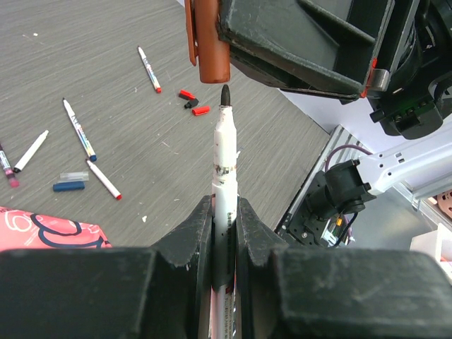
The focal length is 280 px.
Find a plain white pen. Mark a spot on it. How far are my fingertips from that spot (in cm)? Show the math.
Where the fingertips would meet: pixel (222, 201), depth ≈ 14.9 cm
Plain white pen: pixel (30, 150), depth ≈ 41.8 cm
Ahead = object depth − fingertip depth = 41.8 − 14.9 = 26.9 cm
Right of the fingertips ≈ -29.7 cm
Down from the fingertips ≈ -4.8 cm
Distance = √(ahead² + right² + down²) = √(26.9² + (-29.7)² + (-4.8)²) = 40.4 cm
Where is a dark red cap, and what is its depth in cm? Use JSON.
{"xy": [210, 42], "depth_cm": 9.2}
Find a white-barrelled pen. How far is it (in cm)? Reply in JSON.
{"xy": [224, 151], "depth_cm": 9.8}
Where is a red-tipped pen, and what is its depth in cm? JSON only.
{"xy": [149, 68], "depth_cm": 59.5}
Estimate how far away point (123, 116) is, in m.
0.520
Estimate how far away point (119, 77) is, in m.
0.560
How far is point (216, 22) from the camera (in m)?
0.090
